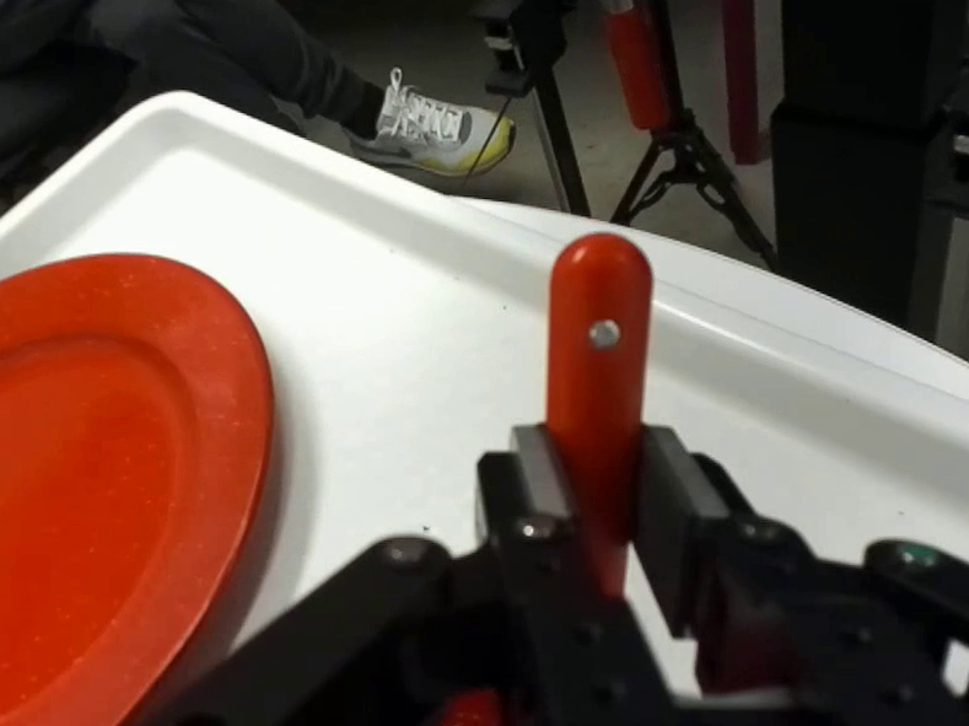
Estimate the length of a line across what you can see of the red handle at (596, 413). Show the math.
Actual size ~ 1.6 cm
Edges: (547, 412), (640, 415)
Apparent size = sqrt((640 - 547)**2 + (415 - 412)**2) = 93 px
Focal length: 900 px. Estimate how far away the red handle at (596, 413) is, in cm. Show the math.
Distance = focal length * actual size / apparent size = 900 * 1.6 / 93 = 15.5 cm
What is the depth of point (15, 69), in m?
1.195
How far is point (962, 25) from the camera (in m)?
0.418
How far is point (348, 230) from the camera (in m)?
0.389
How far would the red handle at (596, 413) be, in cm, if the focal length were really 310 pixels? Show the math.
Distance = focal length * actual size / apparent size = 310 * 1.6 / 93 = 5.3 cm
